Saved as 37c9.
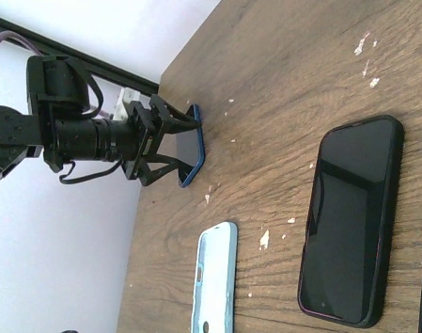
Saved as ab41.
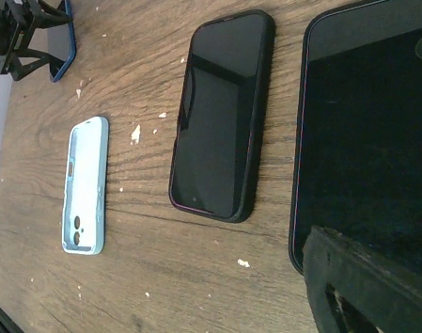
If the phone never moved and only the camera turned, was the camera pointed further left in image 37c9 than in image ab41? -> Yes.
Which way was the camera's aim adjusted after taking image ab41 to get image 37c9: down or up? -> Up.
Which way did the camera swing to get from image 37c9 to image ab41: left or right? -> Right.
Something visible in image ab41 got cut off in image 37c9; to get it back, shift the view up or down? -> Down.
